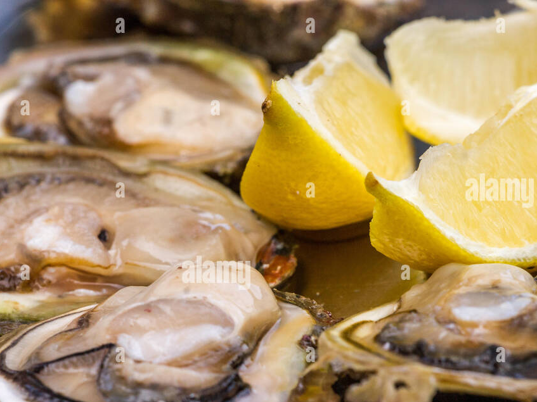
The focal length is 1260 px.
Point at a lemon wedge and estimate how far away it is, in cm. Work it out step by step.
Position in the image: (326, 141)
Opposite edges: (284, 225), (369, 54)
Apparent size = √((369 - 284)² + (225 - 54)²) = 191 px
Physical size ≈ 4.0 cm
Depth = focal length · physical size / apparent size = 1260 · 4.0 / 191 = 26.4 cm
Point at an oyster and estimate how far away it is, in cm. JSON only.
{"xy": [32, 232], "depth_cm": 25.7}
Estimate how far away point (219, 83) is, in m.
0.317
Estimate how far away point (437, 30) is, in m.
0.307
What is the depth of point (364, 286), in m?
0.258
